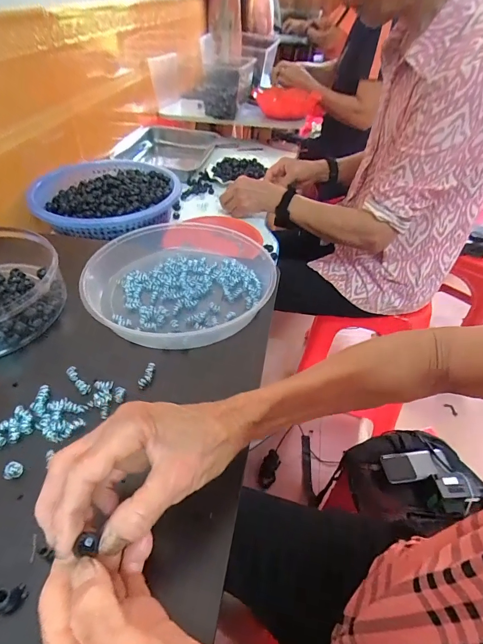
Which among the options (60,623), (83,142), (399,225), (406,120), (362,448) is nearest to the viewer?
(60,623)

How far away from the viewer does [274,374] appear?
4.977 ft

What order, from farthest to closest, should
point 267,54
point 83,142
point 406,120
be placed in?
point 267,54 > point 83,142 > point 406,120

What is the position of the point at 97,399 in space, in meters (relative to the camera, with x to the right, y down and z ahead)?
(-0.138, 0.075, 0.347)

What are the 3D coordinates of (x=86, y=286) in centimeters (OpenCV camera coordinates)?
(-17.6, -4.0, 41.1)

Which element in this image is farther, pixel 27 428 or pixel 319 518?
pixel 319 518

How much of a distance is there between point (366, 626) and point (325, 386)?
197mm

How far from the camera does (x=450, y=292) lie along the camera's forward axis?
1494 millimetres

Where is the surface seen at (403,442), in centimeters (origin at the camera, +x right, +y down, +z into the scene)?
(33.9, 25.3, 75.8)

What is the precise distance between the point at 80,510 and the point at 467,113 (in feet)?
2.165

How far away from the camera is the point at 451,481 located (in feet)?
2.143

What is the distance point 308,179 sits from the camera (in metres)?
0.892

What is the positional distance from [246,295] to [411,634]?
1.152ft

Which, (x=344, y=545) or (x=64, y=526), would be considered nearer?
(x=64, y=526)

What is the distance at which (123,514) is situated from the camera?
0.677 feet

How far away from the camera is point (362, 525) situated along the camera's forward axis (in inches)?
18.10

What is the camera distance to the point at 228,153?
117.4 centimetres

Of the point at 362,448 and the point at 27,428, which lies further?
the point at 362,448

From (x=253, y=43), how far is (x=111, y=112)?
3.033 ft

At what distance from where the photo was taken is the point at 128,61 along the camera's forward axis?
52.34 inches

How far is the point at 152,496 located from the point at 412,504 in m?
0.630

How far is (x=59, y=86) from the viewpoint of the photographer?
1.182m

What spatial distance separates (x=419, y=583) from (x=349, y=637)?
0.335 ft
